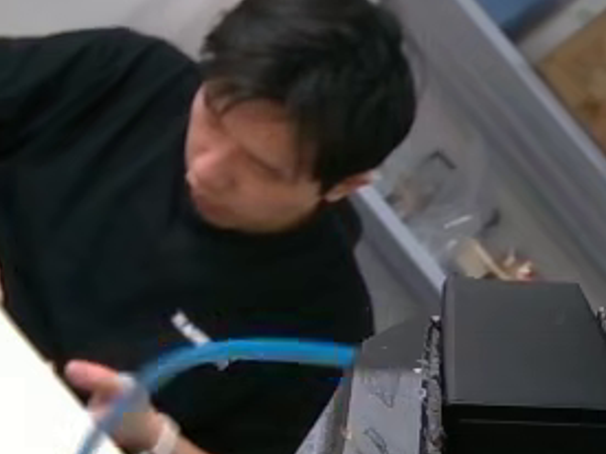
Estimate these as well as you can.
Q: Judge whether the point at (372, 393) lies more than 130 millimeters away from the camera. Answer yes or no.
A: No
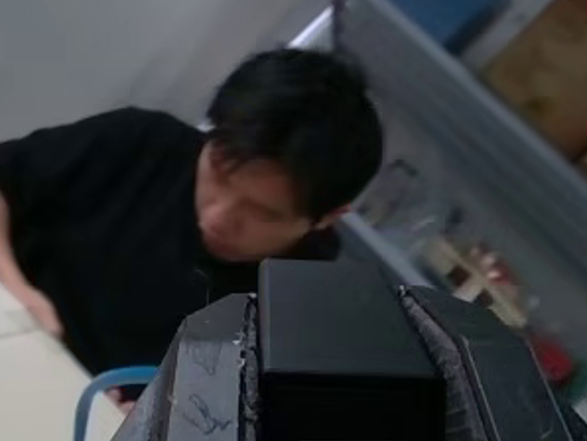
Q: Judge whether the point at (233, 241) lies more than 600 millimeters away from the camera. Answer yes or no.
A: Yes
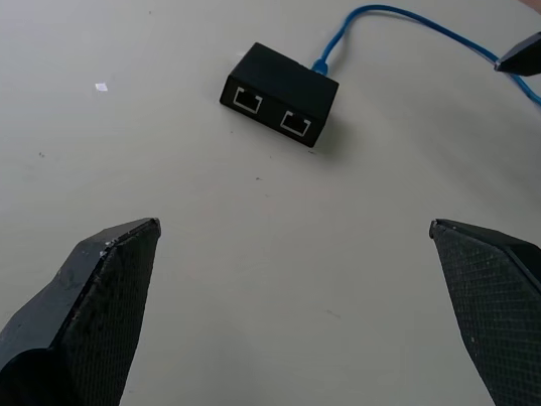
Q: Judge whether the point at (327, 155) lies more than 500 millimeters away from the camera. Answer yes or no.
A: No
